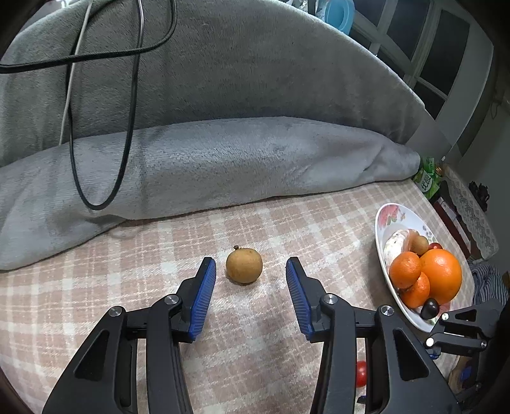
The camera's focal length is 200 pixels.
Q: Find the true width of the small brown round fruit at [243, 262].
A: Looks like 2.7 cm.
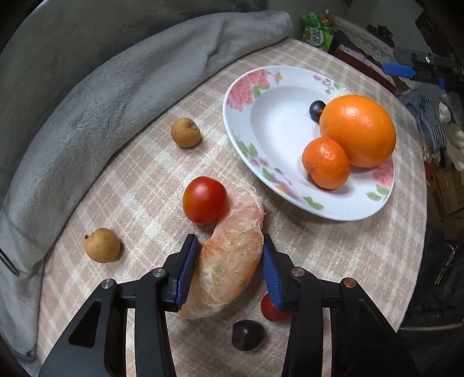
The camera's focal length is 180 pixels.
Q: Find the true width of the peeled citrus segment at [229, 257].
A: Looks like 3.5 cm.
